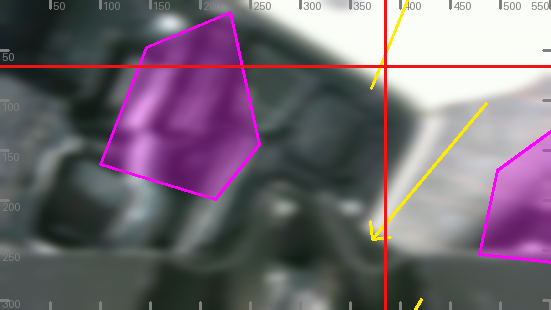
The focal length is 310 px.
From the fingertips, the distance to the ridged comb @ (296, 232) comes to 0.058 metres.
